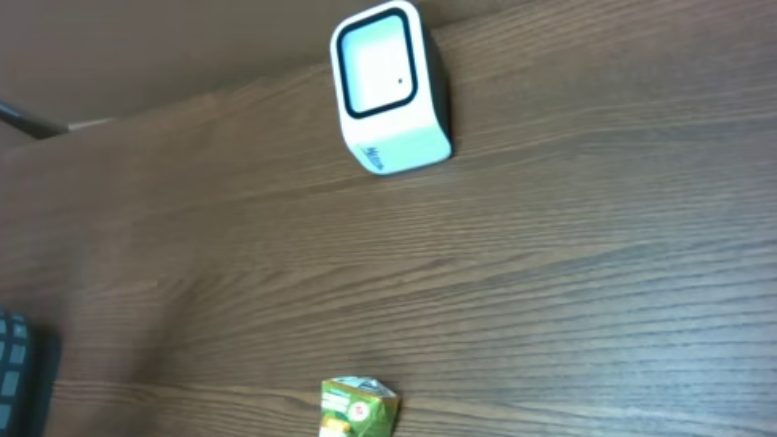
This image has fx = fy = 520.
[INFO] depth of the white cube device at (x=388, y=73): 17 in
